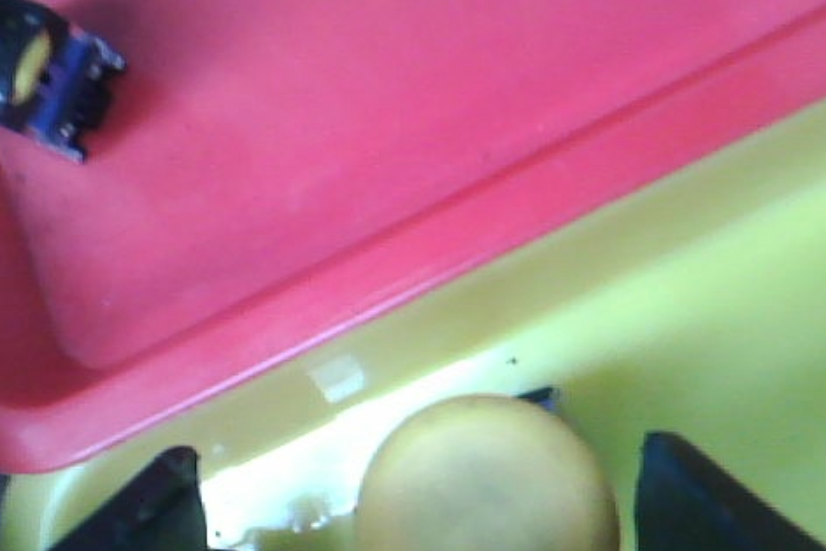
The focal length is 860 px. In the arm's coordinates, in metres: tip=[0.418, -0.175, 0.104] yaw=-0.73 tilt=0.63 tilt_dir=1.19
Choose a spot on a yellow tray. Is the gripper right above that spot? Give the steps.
Yellow tray: pixel (807, 311)
Going straight down, the gripper lands at: (448, 506)
Error right in the picture ~ 0.064 m
Error up in the picture ~ 0.037 m
Picture right, in the arm's axes = (cos(yaw), sin(yaw)) = (cos(-0.73), sin(-0.73)) = (0.745, -0.667)
Picture up, in the arm's axes = (-sin(yaw), cos(yaw)) = (0.667, 0.745)
Move = error right * picture right + error up * picture up = 0.064 * (0.745, -0.667) + 0.037 * (0.667, 0.745) = (0.072, -0.015) m
Target = tip + move = (0.418, -0.175) + (0.072, -0.015) = (0.490, -0.190) m
Length of the move = sqrt(0.072**2 + (-0.015)**2) = 0.074 m
Lined up (within 0.02 m)? 0.074 >= 0.02, so no
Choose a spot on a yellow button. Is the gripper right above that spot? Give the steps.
Yellow button: pixel (486, 530)
Going straight down, the gripper lands at: (448, 506)
Error right in the picture ~ 0.005 m
Error up in the picture ~ -0.003 m
Picture right, in the arm's axes = (cos(yaw), sin(yaw)) = (cos(-0.73), sin(-0.73)) = (0.745, -0.667)
Picture up, in the arm's axes = (-sin(yaw), cos(yaw)) = (0.667, 0.745)
Move = error right * picture right + error up * picture up = 0.005 * (0.745, -0.667) + (-0.003) * (0.667, 0.745) = (0.002, -0.006) m
Target = tip + move = (0.418, -0.175) + (0.002, -0.006) = (0.420, -0.181) m
Length of the move = sqrt(0.002**2 + (-0.006)**2) = 0.006 m
Lined up (within 0.02 m)? 0.006 < 0.02, so yes
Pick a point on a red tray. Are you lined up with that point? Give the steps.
Red tray: pixel (388, 100)
Going straight down, the gripper lands at: (448, 506)
Error right in the picture ~ -0.028 m
Error up in the picture ~ 0.094 m
Picture right, in the arm's axes = (cos(yaw), sin(yaw)) = (cos(-0.73), sin(-0.73)) = (0.745, -0.667)
Picture up, in the arm's axes = (-sin(yaw), cos(yaw)) = (0.667, 0.745)
Move = error right * picture right + error up * picture up = -0.028 * (0.745, -0.667) + 0.094 * (0.667, 0.745) = (0.042, 0.089) m
Target = tip + move = (0.418, -0.175) + (0.042, 0.089) = (0.460, -0.086) m
Length of the move = sqrt(0.042**2 + 0.089**2) = 0.098 m
Lined up (within 0.02 m)? 0.098 >= 0.02, so no
